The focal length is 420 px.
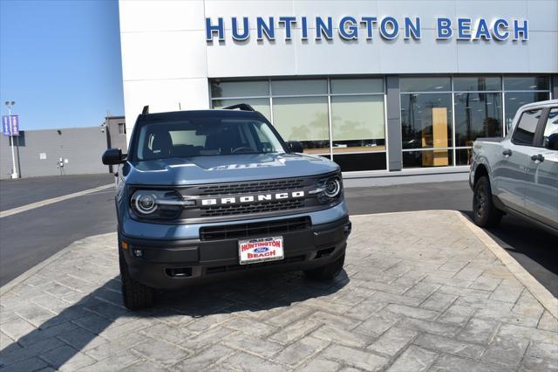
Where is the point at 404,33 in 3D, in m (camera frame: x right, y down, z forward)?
(4.03, -4.90, 13.59)

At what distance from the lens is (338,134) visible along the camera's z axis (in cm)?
1404

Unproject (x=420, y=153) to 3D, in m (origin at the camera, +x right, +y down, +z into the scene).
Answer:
(4.94, -1.14, 14.73)

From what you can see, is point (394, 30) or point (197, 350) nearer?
point (197, 350)

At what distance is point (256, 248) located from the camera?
3273 mm

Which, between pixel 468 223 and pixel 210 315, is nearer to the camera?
pixel 210 315

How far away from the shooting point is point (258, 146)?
4711mm

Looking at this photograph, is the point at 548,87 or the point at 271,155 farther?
the point at 548,87

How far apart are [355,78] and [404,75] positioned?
5.51 feet

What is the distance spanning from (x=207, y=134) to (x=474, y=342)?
3222 millimetres

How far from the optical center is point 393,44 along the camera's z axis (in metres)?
13.6

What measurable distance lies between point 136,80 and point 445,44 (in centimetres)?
992

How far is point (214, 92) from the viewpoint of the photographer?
13.4 m

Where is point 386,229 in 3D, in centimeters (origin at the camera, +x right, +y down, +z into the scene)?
(178, 71, 698)

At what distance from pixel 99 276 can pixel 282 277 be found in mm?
2253

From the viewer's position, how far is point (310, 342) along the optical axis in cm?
310

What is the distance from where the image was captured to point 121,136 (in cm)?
4538

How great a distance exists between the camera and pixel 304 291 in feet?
13.7

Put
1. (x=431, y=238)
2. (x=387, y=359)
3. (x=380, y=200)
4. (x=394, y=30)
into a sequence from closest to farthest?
1. (x=387, y=359)
2. (x=431, y=238)
3. (x=380, y=200)
4. (x=394, y=30)

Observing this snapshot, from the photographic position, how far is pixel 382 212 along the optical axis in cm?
875

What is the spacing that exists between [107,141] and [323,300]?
4314 cm

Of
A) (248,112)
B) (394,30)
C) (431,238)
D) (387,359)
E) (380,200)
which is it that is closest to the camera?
(387,359)

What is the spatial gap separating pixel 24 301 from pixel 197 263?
7.92 feet
